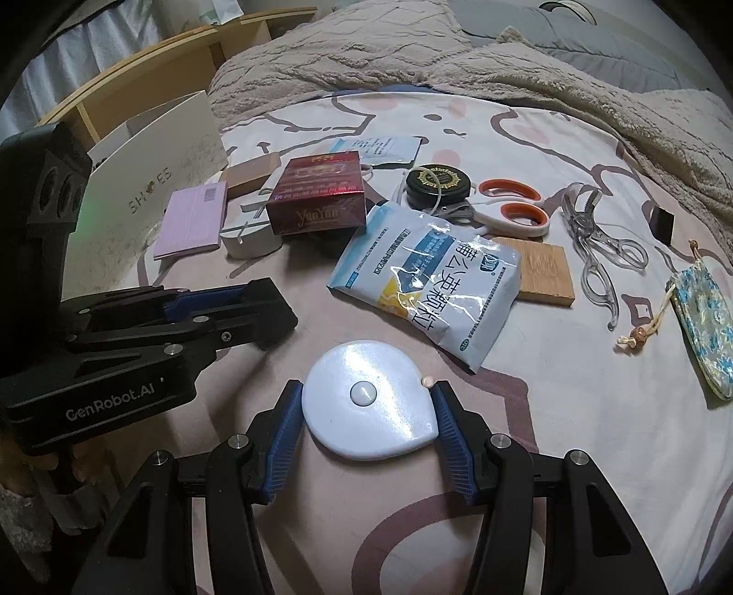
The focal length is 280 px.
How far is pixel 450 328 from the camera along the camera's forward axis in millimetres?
128

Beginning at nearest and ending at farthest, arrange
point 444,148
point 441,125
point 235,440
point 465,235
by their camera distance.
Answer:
point 235,440 → point 465,235 → point 444,148 → point 441,125

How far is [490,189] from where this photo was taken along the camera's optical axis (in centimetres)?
18.8

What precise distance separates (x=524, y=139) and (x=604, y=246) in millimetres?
183

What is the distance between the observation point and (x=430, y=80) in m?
0.362

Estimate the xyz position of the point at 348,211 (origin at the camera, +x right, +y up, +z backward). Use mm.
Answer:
(-11, 58, -151)

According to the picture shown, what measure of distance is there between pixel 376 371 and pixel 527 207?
0.157 meters

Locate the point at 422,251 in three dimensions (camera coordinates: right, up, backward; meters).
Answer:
(0.028, 0.034, -0.145)

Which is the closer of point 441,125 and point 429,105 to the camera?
point 441,125

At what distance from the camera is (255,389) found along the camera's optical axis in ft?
0.439

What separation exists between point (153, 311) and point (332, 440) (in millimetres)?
114

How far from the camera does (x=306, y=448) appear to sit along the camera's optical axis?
114 mm

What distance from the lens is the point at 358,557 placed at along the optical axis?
0.084 meters

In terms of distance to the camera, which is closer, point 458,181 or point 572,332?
point 572,332

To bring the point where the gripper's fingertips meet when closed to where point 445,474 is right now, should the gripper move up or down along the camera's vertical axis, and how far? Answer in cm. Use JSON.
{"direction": "down", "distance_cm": 2.9}

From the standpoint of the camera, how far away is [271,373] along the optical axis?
13.8 centimetres

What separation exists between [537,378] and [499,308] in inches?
1.56

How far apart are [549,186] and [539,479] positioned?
23.2cm

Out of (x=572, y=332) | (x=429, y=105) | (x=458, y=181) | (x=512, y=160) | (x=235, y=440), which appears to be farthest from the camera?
(x=429, y=105)

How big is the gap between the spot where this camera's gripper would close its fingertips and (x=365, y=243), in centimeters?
8.1

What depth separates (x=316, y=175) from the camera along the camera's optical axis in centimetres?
16.3

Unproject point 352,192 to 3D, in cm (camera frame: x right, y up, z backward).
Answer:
(-0.9, 6.7, -14.3)

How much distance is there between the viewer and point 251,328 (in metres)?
0.121

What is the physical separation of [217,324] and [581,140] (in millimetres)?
409

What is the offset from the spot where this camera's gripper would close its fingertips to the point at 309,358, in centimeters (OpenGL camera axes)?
(-3.1, 1.5, -1.1)

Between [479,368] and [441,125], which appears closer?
[479,368]

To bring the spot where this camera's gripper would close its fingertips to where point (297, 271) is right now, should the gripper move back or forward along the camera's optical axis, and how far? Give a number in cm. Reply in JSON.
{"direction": "forward", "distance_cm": 4.8}
